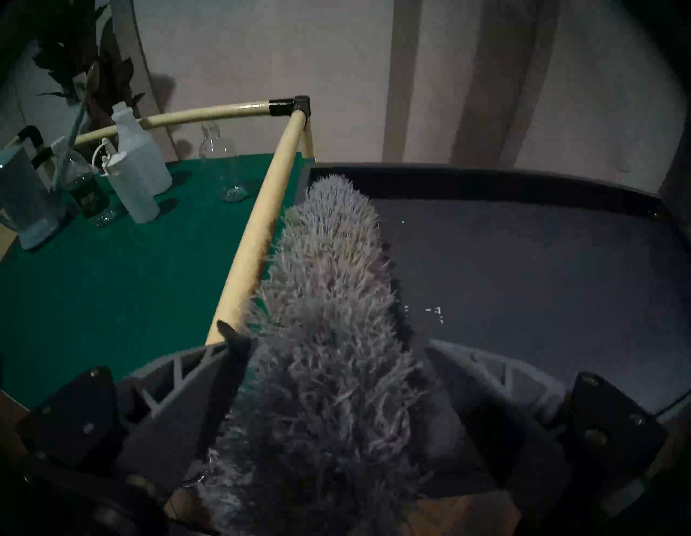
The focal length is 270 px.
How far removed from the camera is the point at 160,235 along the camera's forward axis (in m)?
0.423

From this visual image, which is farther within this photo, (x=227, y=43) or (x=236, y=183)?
(x=227, y=43)

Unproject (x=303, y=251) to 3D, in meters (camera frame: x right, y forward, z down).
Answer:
(-0.031, 0.214, -0.013)

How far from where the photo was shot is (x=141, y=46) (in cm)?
106.2

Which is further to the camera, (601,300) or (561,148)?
(561,148)

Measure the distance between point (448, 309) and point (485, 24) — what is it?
5.359ft

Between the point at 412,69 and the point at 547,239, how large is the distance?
1.378 metres

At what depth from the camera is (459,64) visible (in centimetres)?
123.5

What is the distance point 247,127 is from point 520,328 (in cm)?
165.5

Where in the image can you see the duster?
(328, 318)

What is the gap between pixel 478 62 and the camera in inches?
47.85

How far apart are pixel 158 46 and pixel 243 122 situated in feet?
2.076

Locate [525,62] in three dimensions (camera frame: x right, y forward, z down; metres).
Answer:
(1.026, 1.178, -1.140)

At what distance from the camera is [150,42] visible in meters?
1.060

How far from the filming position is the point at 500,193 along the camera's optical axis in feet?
1.202

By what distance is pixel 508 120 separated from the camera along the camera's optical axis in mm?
1449

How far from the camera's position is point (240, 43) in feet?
3.735

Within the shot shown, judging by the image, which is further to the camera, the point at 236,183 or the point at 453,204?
the point at 236,183
